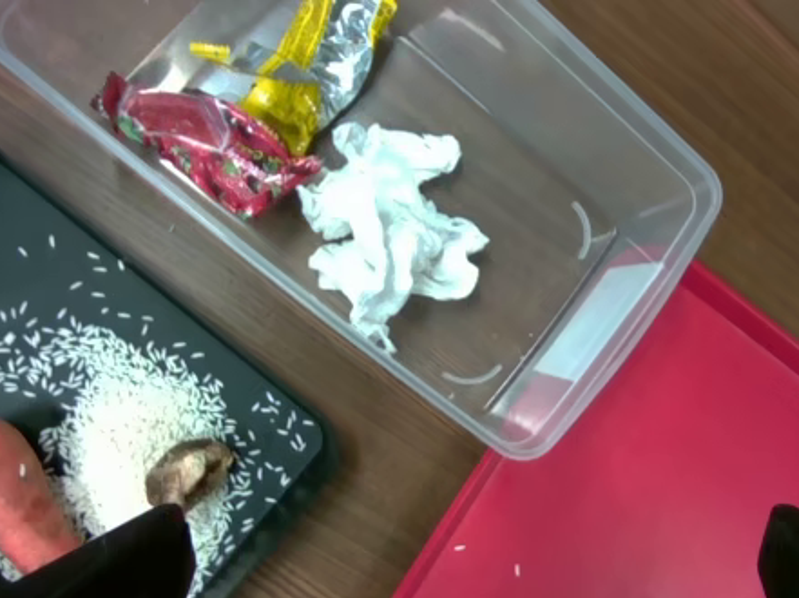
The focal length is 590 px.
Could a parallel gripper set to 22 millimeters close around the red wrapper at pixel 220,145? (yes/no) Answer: no
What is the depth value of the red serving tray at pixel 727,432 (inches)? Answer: 16.2
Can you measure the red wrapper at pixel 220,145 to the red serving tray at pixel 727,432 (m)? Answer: 0.374
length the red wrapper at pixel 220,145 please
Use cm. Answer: 11.3
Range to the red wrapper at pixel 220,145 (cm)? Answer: 33.1
